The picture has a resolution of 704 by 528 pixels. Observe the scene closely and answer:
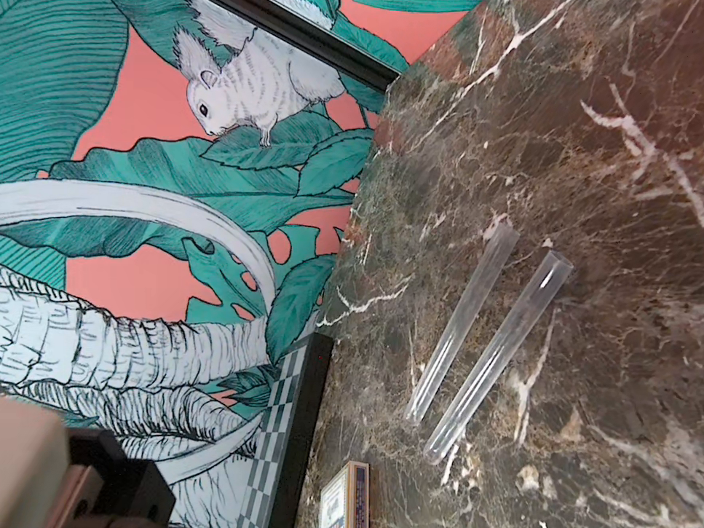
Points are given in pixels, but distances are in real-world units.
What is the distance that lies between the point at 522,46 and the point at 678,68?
0.17m

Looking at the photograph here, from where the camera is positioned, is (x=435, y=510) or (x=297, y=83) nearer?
(x=435, y=510)

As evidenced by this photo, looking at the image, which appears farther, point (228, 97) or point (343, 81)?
point (343, 81)

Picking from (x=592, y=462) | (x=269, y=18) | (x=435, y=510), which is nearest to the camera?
(x=592, y=462)

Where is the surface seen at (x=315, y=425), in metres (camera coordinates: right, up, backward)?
(-0.037, -0.170, -0.557)

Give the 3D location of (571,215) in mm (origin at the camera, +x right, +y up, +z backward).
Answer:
(125, 25, -263)

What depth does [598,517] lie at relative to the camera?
0.19 metres

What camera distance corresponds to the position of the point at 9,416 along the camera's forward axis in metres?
0.07

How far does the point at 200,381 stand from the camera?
0.69 meters

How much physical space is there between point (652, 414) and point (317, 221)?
0.60m

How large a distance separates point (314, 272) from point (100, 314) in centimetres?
27.8

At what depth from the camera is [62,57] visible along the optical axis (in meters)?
0.65

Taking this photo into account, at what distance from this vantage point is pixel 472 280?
31.5 cm

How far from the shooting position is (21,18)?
63.5 cm

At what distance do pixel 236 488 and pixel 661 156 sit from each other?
2.211ft

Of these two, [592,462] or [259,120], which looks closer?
[592,462]

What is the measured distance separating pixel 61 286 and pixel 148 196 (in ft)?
0.47

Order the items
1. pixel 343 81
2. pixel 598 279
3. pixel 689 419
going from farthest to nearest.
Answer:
pixel 343 81 → pixel 598 279 → pixel 689 419

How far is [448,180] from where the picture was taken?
0.43m

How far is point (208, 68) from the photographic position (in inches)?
27.60

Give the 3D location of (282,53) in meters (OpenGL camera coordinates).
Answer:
(-0.096, 0.285, -0.732)

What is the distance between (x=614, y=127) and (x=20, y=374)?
26.95 inches

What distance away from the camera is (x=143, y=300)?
0.67 m
